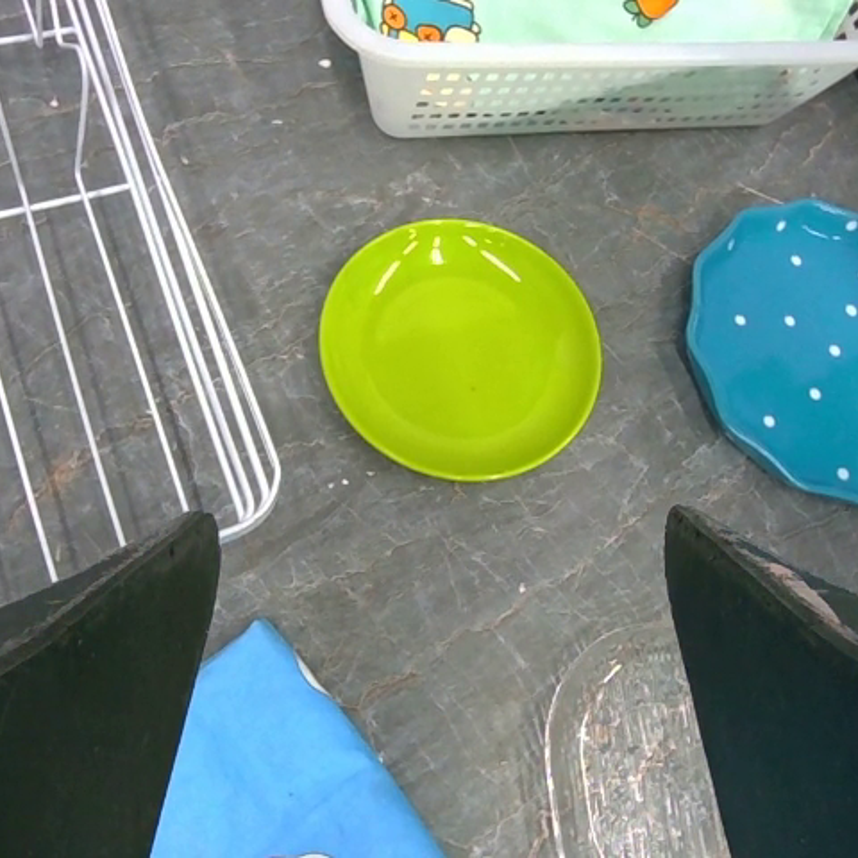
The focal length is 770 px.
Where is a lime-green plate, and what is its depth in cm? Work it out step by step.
Pixel: (460, 335)
Opposite edges: (320, 350), (599, 350)
Apparent size = 599 - 320 = 279 px
Actual size: about 15.0 cm
Depth = focal length * actual size / apparent size = 770 * 15.0 / 279 = 41.4 cm
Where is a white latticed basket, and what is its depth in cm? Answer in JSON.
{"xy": [449, 90], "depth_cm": 40.2}
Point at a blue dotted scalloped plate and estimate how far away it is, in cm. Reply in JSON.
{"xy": [839, 347], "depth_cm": 46.1}
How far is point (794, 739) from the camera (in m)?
0.093
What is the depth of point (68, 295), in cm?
39.5
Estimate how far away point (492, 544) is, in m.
0.392
